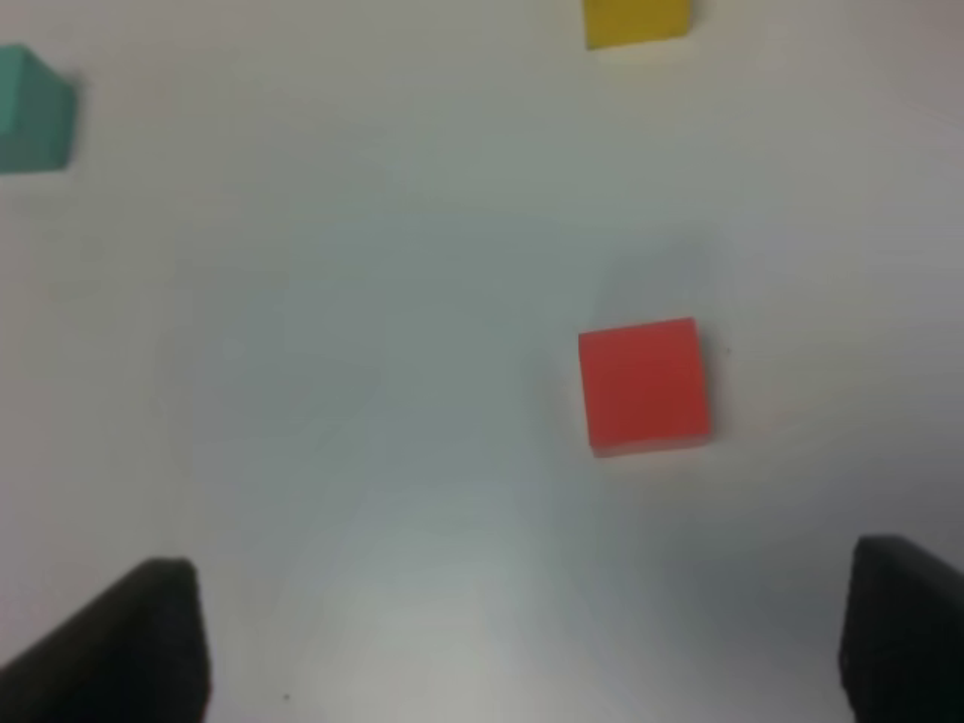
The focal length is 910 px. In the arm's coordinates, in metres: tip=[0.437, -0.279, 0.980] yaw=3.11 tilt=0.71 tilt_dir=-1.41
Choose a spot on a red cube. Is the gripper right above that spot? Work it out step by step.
Red cube: at (646, 386)
Spot straight below the gripper: (571, 626)
Error right in the image ≈ 0.030 m
Error up in the image ≈ 0.076 m
Image right, in the arm's axes = (cos(yaw), sin(yaw)) = (cos(3.11), sin(3.11)) = (-1.000, 0.032)
Image up, in the arm's axes = (-sin(yaw), cos(yaw)) = (-0.032, -1.000)
Move = error right × image right + error up × image up = 0.030 × (-1.000, 0.032) + 0.076 × (-0.032, -1.000) = (-0.032, -0.075) m
Goal = tip + move = (0.437, -0.279) + (-0.032, -0.075) = (0.405, -0.354) m
Distance to move = √((-0.032)² + (-0.075)²) = 0.082 m
Lined up (within 0.02 m)? 0.082 ≥ 0.02, so no
